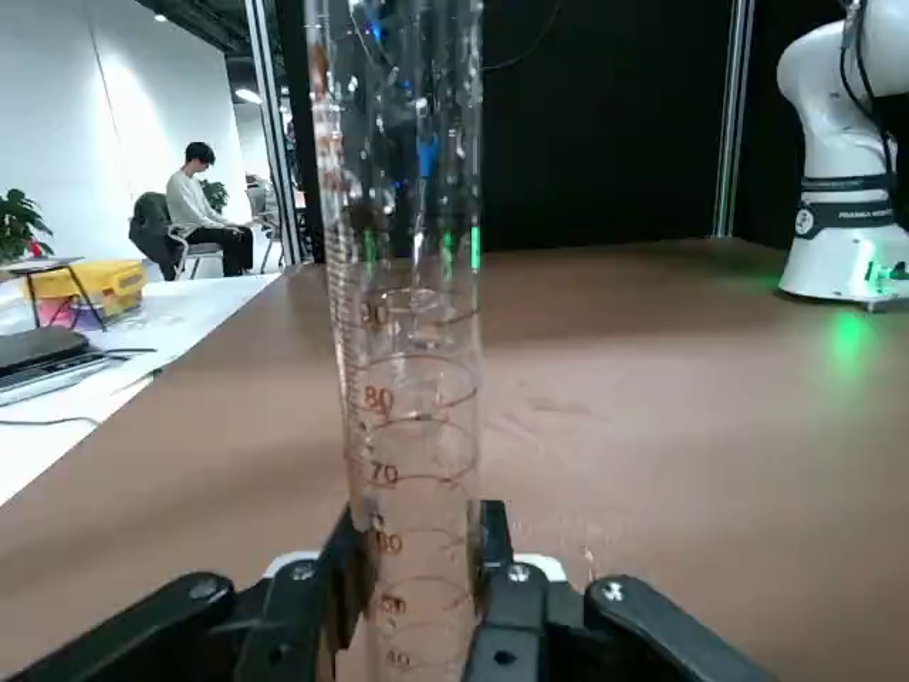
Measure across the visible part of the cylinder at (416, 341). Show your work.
True span ~ 2.7 cm
Edges: (335, 341), (477, 341)
Span in pixels = 477 - 335 = 142 px
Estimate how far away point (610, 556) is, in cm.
34.8
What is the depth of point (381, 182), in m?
0.092
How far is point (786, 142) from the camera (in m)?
1.233
